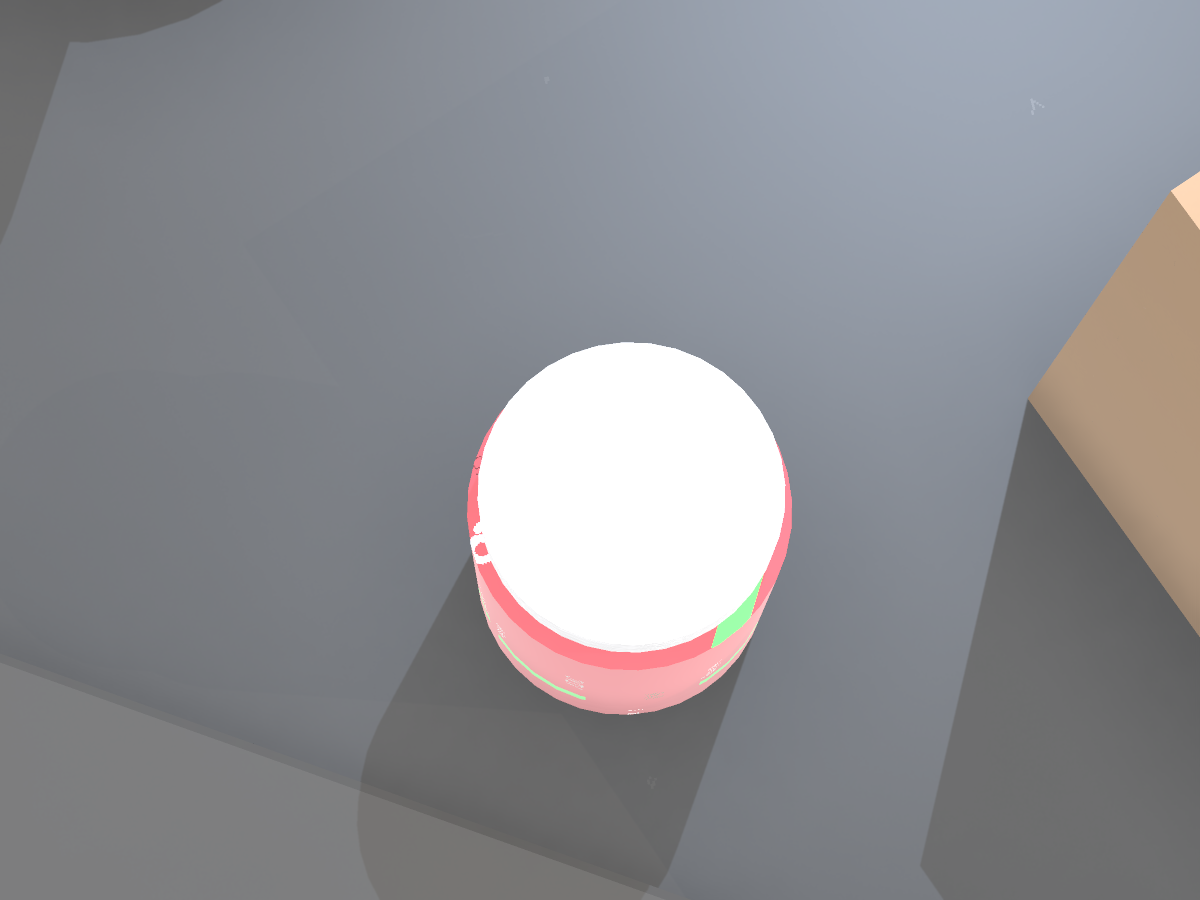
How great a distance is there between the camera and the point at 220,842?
67.2cm

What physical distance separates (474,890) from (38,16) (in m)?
0.230

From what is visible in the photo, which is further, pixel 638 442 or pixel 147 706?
pixel 147 706

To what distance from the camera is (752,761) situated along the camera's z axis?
68.9cm

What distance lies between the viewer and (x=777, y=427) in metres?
0.704

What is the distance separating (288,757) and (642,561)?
4.86 inches

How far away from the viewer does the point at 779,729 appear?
69.0 centimetres

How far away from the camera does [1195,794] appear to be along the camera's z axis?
689 millimetres

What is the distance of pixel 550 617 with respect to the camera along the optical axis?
0.592 meters

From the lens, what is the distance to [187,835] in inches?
26.47

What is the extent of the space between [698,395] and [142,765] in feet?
0.534

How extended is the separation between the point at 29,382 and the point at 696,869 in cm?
18.8

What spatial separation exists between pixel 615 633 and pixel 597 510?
2.4 cm

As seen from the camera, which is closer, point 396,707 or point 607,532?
point 607,532

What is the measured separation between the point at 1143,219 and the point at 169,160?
22.7 centimetres

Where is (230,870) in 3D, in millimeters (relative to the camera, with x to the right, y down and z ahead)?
(-81, 92, 671)

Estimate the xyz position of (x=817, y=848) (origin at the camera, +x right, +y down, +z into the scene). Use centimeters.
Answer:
(4.9, 8.9, 68.5)

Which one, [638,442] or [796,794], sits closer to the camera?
[638,442]

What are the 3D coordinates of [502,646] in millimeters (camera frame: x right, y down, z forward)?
(-22, 43, 678)

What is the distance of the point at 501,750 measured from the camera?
0.689m

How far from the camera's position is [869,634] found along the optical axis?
69.5 cm
